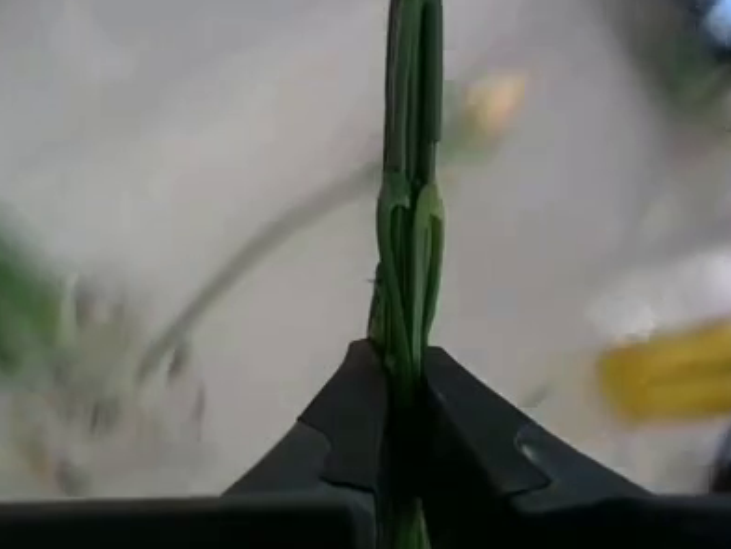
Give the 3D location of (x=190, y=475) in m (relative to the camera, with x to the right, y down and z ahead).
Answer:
(-0.083, 0.095, 0.283)

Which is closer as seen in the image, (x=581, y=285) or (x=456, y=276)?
(x=456, y=276)

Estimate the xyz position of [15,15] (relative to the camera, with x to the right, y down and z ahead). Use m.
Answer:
(-0.170, -0.126, 0.284)

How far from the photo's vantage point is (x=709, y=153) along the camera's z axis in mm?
743

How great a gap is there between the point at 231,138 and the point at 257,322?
0.351 ft

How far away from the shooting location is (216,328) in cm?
30.9

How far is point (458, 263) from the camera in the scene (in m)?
0.43

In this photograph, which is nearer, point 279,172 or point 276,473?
point 276,473

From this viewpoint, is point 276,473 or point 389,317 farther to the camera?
point 389,317

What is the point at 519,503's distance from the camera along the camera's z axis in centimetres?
5.7

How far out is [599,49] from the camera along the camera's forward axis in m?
0.65

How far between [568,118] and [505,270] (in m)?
0.20

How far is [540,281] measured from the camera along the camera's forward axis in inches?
19.12

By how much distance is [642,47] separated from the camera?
2.336 ft

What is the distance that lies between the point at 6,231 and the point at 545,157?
430 mm

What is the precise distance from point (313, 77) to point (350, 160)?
60 millimetres

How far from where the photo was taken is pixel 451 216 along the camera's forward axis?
440mm

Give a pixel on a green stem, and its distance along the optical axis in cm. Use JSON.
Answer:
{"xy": [398, 211], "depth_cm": 10.2}
